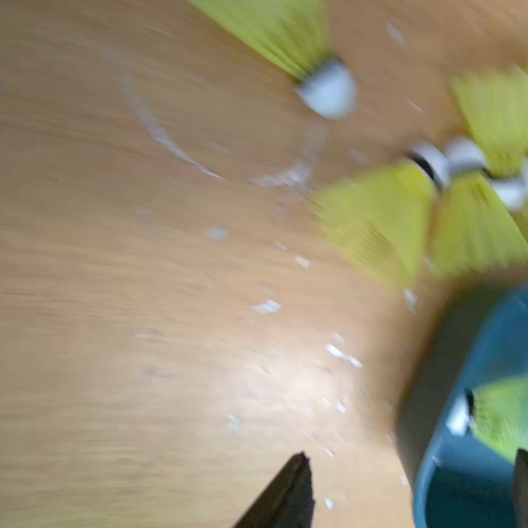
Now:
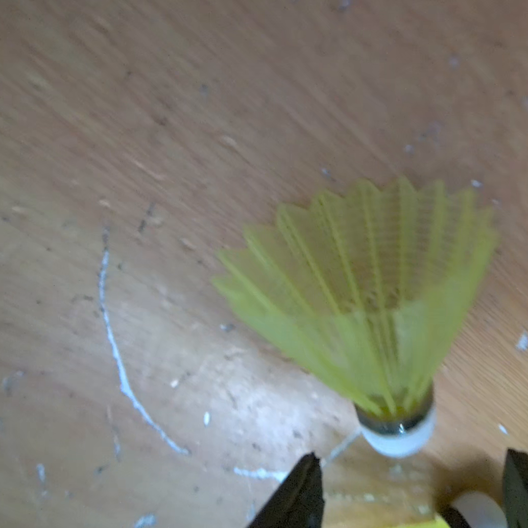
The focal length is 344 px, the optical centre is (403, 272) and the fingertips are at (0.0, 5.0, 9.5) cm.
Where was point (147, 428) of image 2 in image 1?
[189, 165]
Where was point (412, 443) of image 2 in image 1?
[336, 97]
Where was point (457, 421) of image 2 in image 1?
[381, 109]
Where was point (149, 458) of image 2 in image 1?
[200, 187]
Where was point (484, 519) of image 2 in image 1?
[429, 152]
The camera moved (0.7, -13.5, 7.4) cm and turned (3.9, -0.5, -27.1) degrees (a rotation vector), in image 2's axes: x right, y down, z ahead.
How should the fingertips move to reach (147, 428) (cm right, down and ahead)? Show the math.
Same point in image 1: (189, 165)
Lens distortion: small
Corrected for the turn = (189, 165) rotated by (-3.9, 0.5, 27.1) degrees = (263, 108)
Shift in y = 108 − 428 = -320 px
Pixels from centre = 108 − 272 = -164 px
Depth = (focal length × move down − pixels from centre × move ahead) / shift = (344 × (-13.5) − (-164) × 7.4) / (-320) = (-4644 − (-1213.6)) / (-320) = -3430.4 / (-320) = 10.7 cm
Right of the camera ≈ -8.0 cm
Down from the camera ≈ 4.6 cm
Offset = (right, down, depth) − fingertips = (-8.0, 4.6, 10.7) − (0.0, 5.0, 9.5) = (-8.0, -0.4, 1.2) cm
Would the fingertips close on that exact spot? no
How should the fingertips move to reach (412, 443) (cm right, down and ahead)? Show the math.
Same point in image 1: (336, 97)
Lens distortion: small
Corrected for the turn = (336, 97) rotated by (-3.9, 0.5, 27.1) degrees = (420, 115)
Shift in y = 115 − 443 = -328 px
Pixels from centre = 115 − 272 = -157 px
Depth = (focal length × move down − pixels from centre × move ahead) / shift = (344 × (-13.5) − (-157) × 7.4) / (-328) = (-4644 − (-1161.8)) / (-328) = -3482.2 / (-328) = 10.6 cm
Right of the camera ≈ 0.3 cm
Down from the camera ≈ 4.9 cm
Offset = (right, down, depth) − fingertips = (0.3, 4.9, 10.6) − (0.0, 5.0, 9.5) = (0.3, -0.1, 1.1) cm
Would the fingertips close on that exact spot? maybe
